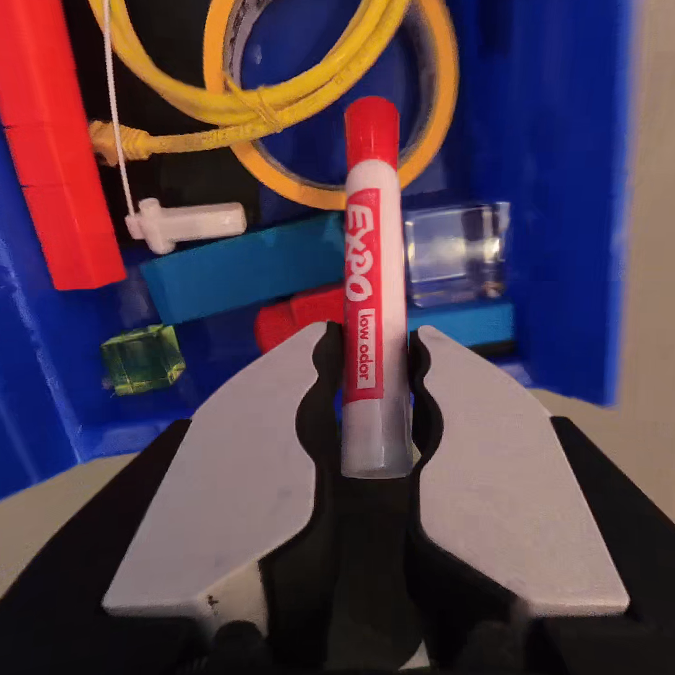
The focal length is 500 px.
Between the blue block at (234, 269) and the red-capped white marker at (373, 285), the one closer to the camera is the red-capped white marker.
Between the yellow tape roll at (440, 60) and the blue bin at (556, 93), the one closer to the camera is the blue bin.
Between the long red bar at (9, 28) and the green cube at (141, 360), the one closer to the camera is the long red bar.
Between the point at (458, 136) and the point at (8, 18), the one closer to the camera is the point at (8, 18).
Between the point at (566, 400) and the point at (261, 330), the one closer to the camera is the point at (261, 330).
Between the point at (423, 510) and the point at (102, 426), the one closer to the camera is the point at (423, 510).
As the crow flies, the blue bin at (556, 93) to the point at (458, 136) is 7.2 cm.
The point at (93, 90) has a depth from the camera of 22.3 cm.
